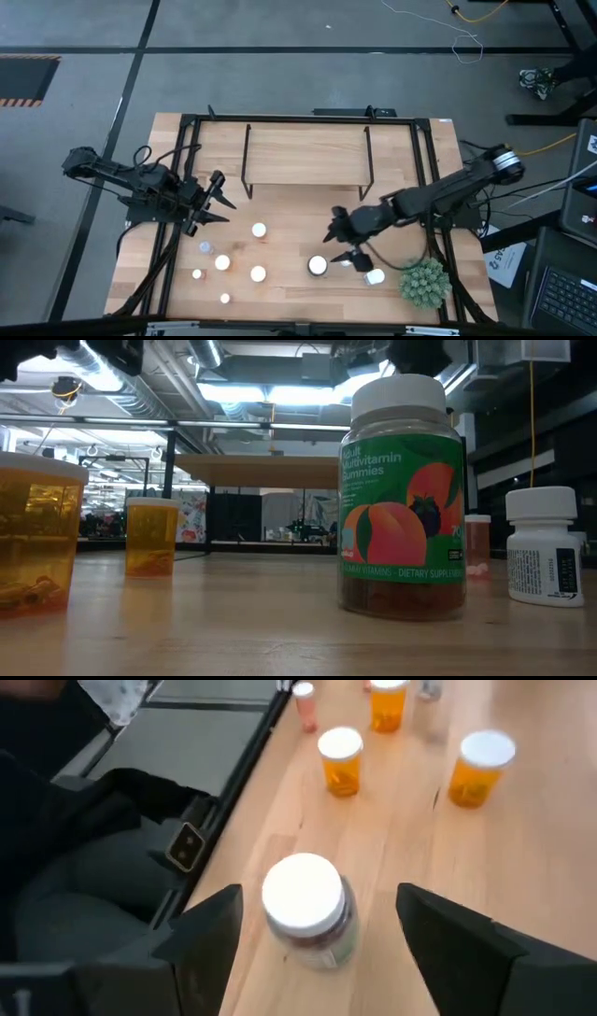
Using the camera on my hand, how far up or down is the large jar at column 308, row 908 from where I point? Just 3.7 centimeters down.
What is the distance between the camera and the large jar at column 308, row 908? Around 17.3 centimeters.
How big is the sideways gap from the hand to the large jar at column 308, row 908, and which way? Something like 0.6 centimeters left.
